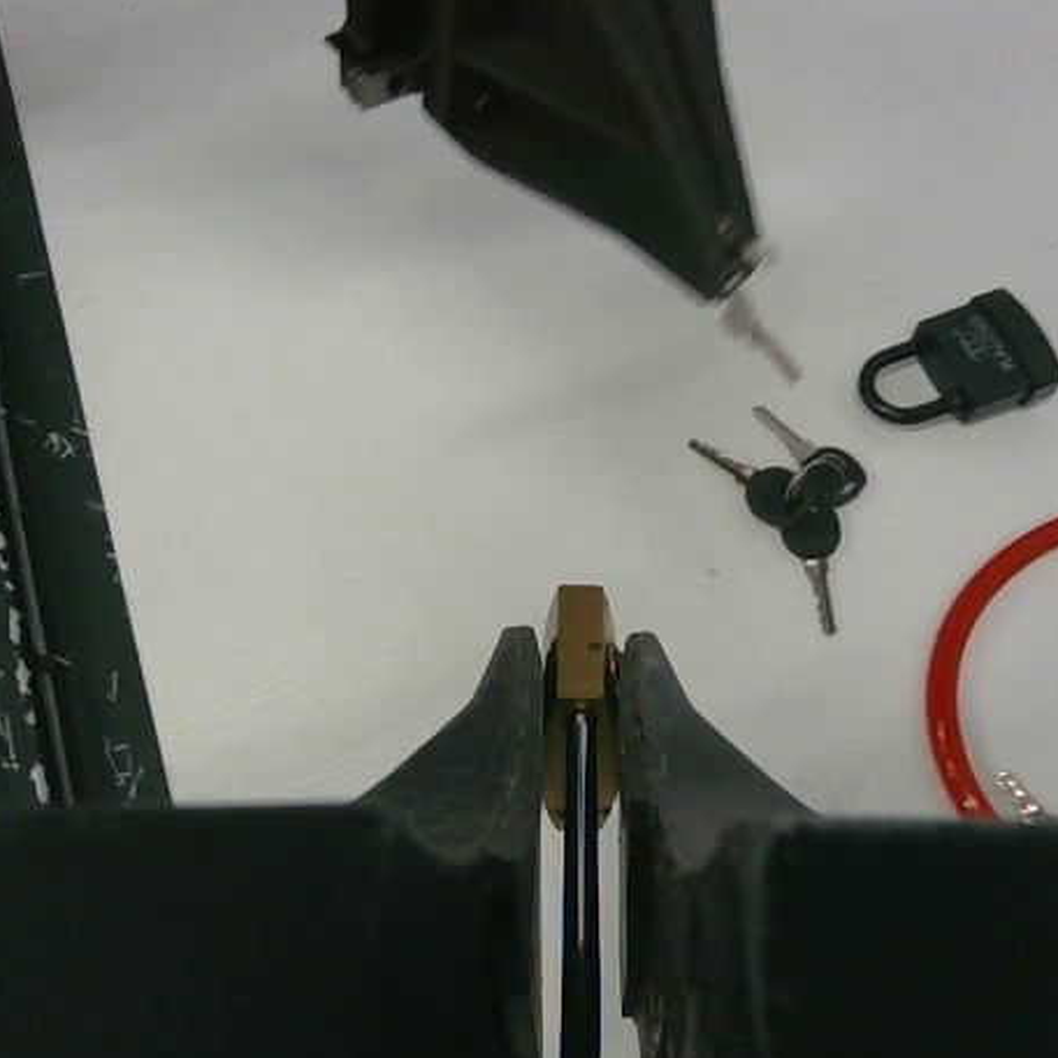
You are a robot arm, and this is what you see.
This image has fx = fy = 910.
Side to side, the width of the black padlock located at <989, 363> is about 0.053m.
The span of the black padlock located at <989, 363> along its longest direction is 0.087m.
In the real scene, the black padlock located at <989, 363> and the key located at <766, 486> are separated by 0.121m, point to point.
